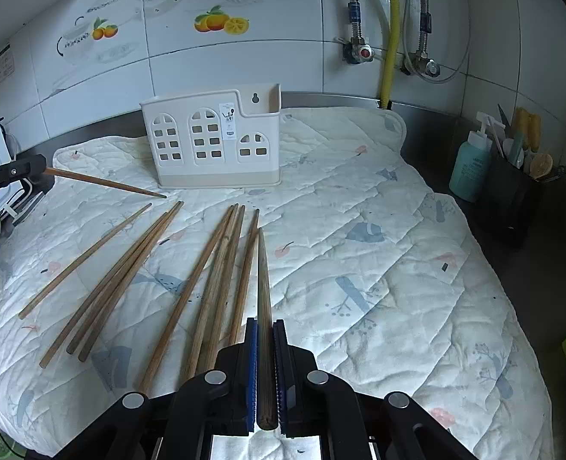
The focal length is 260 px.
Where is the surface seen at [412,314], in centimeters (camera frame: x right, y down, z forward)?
(11.3, 6.9, 20.0)

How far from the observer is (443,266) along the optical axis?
0.811 ft

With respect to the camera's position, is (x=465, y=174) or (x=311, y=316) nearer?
(x=311, y=316)

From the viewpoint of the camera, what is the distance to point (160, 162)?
36.3cm

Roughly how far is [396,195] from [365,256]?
0.151 meters

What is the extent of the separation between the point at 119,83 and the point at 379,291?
1.939ft

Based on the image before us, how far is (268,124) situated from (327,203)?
129 millimetres

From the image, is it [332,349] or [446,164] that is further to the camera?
[446,164]

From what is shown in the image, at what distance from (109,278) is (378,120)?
50.4 centimetres

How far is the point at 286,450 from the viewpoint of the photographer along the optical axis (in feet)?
0.390

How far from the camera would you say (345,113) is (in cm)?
45.6

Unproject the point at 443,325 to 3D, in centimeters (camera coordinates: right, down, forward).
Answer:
(14.3, 7.8, 19.0)

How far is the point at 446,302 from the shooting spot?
20.9 centimetres

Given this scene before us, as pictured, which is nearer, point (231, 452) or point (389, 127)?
point (231, 452)

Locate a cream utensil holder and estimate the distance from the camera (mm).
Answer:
[215,139], 336 mm

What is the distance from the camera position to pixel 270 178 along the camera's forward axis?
0.377 metres

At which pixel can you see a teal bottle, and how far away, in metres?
(470,170), 0.362 metres

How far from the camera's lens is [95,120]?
0.454 meters

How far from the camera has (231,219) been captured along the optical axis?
0.302m
